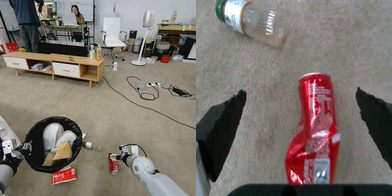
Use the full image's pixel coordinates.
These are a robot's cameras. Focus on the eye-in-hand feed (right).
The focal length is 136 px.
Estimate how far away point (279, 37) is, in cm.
27.7
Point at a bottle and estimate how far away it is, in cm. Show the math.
Position in the image: (248, 20)
Endpoints: (215, 4), (285, 32)
Size in the image = √((285 − 215)² + (32 − 4)²) = 75 px
Real size ≈ 16.0 cm
Distance = focal length × real size ÷ size in the image = 136 × 16.0 ÷ 75 = 29.0 cm
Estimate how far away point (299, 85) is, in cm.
21.2
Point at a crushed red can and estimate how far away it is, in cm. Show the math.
Position in the image: (315, 126)
Endpoints: (298, 127), (340, 134)
Size in the image = √((340 − 298)² + (134 − 127)²) = 43 px
Real size ≈ 6.3 cm
Distance = focal length × real size ÷ size in the image = 136 × 6.3 ÷ 43 = 19.9 cm
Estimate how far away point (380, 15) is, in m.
0.242
